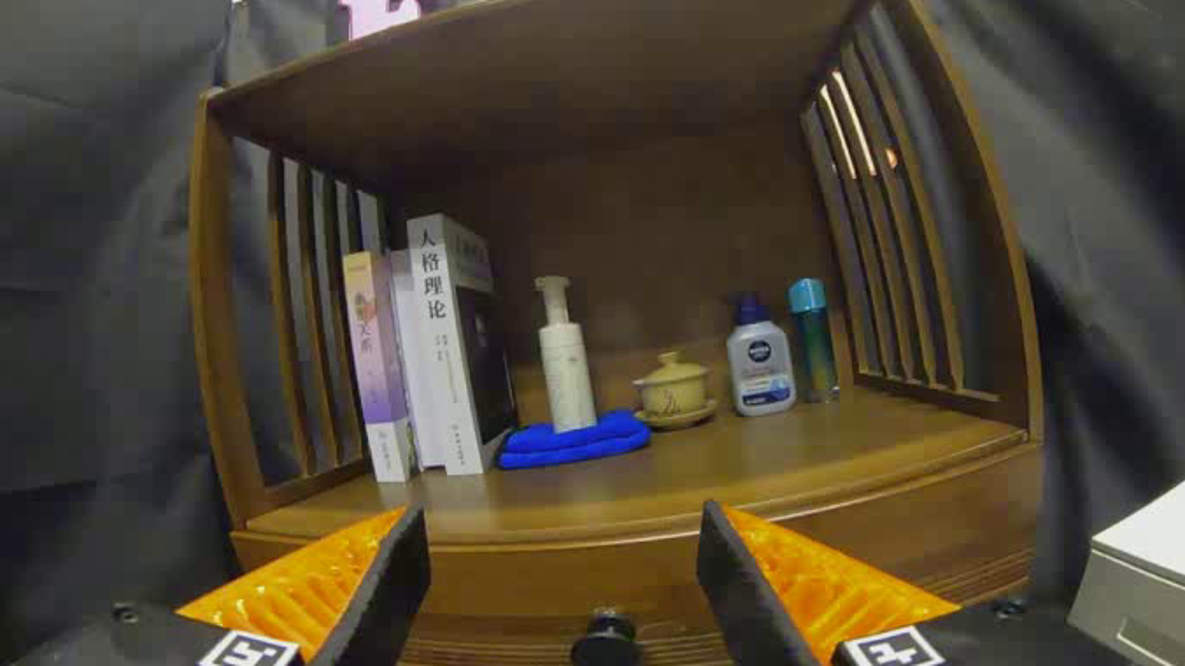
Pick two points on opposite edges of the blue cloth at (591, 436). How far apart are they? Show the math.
Actual size: about 12.7 cm
Edge pixels: (501, 453), (646, 427)
Size in pixels = sqrt((646 - 501)^2 + (453 - 427)^2) = 147 px
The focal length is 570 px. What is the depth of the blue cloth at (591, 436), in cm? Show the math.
Depth = focal length * actual size / size in pixels = 570 * 12.7 / 147 = 49.2 cm
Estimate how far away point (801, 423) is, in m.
0.453
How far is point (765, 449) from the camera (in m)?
0.388
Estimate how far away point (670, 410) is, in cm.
53.8
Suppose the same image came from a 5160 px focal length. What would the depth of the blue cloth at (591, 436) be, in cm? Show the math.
Depth = focal length * actual size / size in pixels = 5160 * 12.7 / 147 = 445.8 cm
